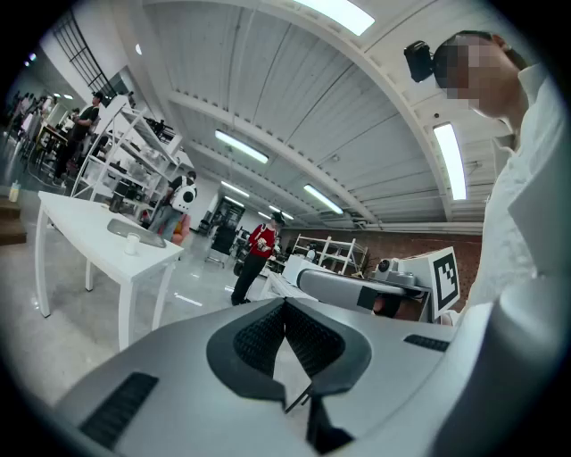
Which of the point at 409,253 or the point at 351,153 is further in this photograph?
the point at 409,253

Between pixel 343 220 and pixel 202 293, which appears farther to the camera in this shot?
pixel 343 220

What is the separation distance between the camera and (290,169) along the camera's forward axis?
10.419 ft

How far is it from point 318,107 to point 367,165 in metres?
1.274

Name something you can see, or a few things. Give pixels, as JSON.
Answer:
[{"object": "cup", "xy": [133, 243]}]

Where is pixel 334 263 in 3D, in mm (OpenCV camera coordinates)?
(1535, 1025, 3972)

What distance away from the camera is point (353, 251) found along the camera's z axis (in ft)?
11.719

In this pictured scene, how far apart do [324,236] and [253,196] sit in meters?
3.239

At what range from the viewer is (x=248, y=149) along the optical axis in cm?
237.2

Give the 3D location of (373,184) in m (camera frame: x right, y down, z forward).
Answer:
(1.810, -0.943, 2.387)

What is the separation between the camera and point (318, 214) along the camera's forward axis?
4859 mm

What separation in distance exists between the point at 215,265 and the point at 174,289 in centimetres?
179.4

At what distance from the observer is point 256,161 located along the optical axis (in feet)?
11.132

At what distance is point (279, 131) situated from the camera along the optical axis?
2.126 metres

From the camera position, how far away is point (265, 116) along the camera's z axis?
187.4 centimetres

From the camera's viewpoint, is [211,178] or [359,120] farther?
[211,178]

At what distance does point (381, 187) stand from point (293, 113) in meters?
2.153

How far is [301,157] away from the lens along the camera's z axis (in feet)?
8.251
